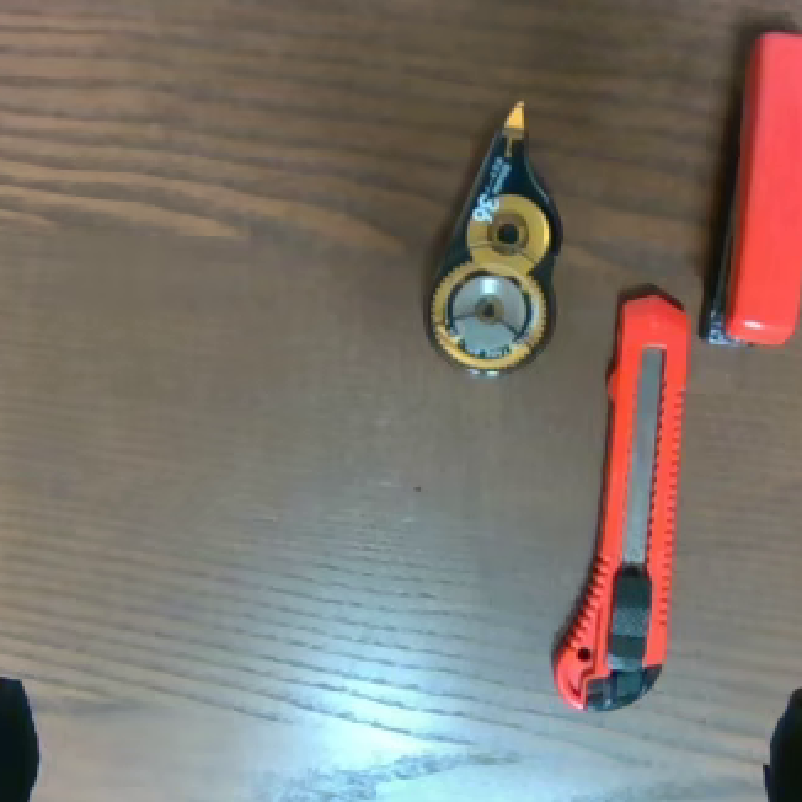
- side offset from the gripper to the red box cutter at [613, 643] (meters; count right as positive): 0.077
- the red box cutter at [613, 643] forward separation from fingertips along the tool axis (meters): 0.152
